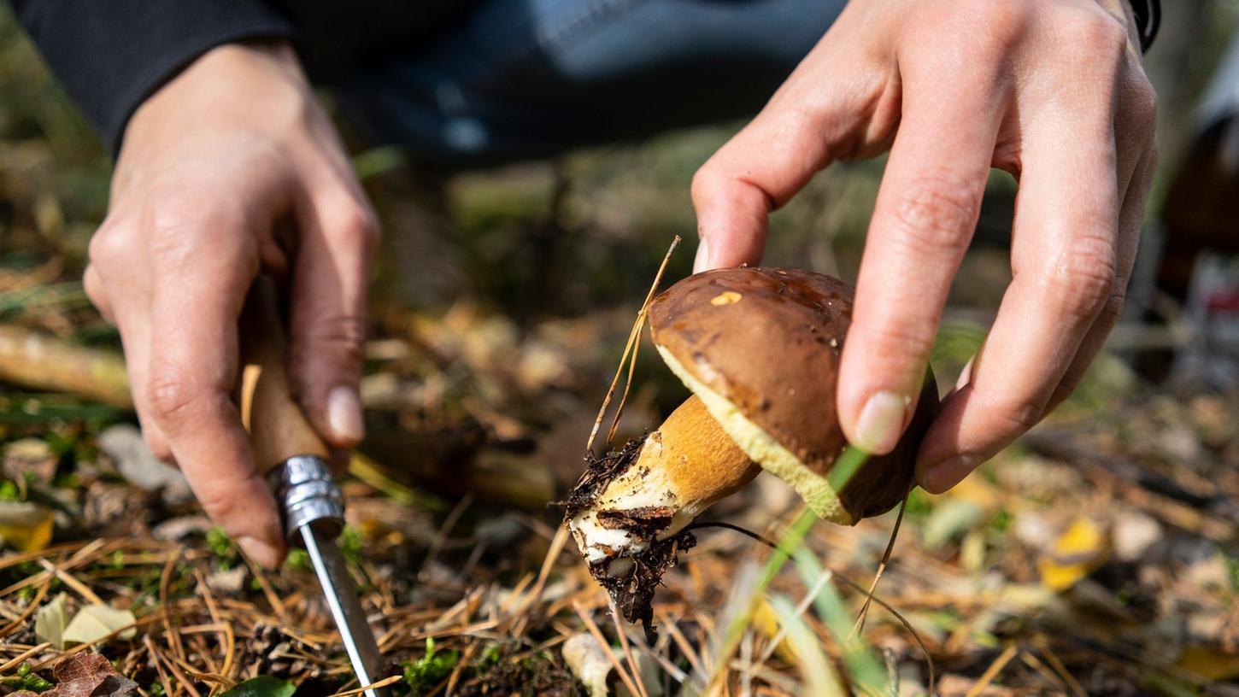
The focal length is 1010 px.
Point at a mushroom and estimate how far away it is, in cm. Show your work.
Position in the image: (734, 424)
Endpoints: (592, 572), (848, 289)
Apparent size = √((848 − 592)² + (572 − 289)²) = 382 px
Physical size ≈ 8.2 cm
Distance = focal length × physical size ÷ apparent size = 1010 × 8.2 ÷ 382 = 21.7 cm
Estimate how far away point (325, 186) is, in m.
0.29
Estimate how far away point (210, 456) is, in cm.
24.6
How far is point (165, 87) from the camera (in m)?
0.30
